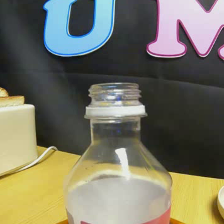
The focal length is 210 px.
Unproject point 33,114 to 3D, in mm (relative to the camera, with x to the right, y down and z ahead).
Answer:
(-203, 4, 510)

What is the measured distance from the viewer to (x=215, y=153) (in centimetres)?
51.0

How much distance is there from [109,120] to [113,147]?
0.051 feet

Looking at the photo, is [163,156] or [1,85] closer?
[163,156]

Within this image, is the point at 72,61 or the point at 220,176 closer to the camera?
the point at 220,176

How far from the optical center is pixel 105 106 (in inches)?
4.00

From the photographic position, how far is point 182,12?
52.8cm

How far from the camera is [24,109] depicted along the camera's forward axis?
1.567ft

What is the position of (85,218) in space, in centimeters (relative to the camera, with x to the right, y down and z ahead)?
(-1.4, 5.8, 8.7)

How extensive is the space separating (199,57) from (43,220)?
0.563m

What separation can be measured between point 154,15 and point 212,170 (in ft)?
1.819

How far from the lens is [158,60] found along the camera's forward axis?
565 millimetres

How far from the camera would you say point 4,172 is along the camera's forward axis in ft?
1.327

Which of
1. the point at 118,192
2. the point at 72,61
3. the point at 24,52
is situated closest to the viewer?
the point at 118,192

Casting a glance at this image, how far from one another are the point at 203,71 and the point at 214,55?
0.064 metres

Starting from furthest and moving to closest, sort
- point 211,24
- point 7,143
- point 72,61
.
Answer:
point 72,61 → point 211,24 → point 7,143

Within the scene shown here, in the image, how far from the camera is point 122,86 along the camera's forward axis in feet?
0.341

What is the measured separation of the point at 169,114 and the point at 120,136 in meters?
0.483

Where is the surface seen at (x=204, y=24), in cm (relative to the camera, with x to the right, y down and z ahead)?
(25.7, -30.2, 50.6)

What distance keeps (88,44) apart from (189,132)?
0.449 meters

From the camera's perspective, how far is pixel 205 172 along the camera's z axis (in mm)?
521

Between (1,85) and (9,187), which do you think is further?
(1,85)

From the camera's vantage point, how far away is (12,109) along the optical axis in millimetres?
441
